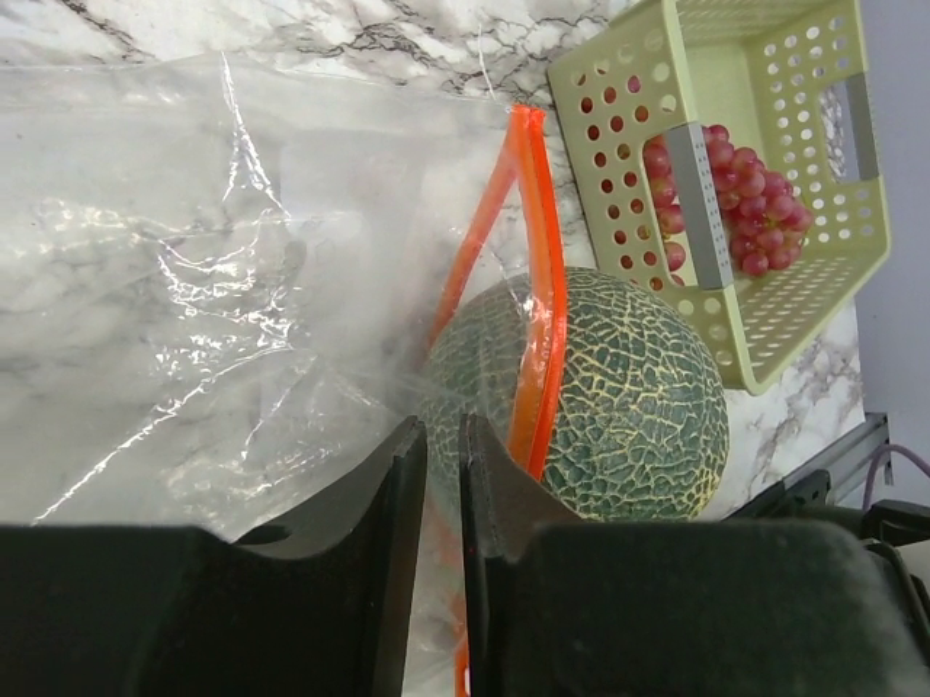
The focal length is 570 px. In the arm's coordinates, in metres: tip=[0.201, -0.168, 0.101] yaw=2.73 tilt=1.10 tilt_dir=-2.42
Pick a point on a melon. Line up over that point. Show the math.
Melon: pixel (641, 434)
Spot straight below the gripper: (298, 417)
Gap right in the image ≈ 0.055 m
Gap up in the image ≈ -0.004 m
Image right, in the arm's axes = (cos(yaw), sin(yaw)) = (cos(2.73), sin(2.73)) = (-0.916, 0.400)
Image up, in the arm's axes = (-sin(yaw), cos(yaw)) = (-0.400, -0.916)
Move = gap right · image right + gap up · image up = 0.055 · (-0.916, 0.400) + (-0.004) · (-0.400, -0.916) = (-0.049, 0.026) m
New position = tip + move = (0.201, -0.168) + (-0.049, 0.026) = (0.152, -0.142) m
Distance to move = √((-0.049)² + 0.026²) = 0.055 m
Lined up before the move (within 0.02 m)? 0.055 ≥ 0.02, so no
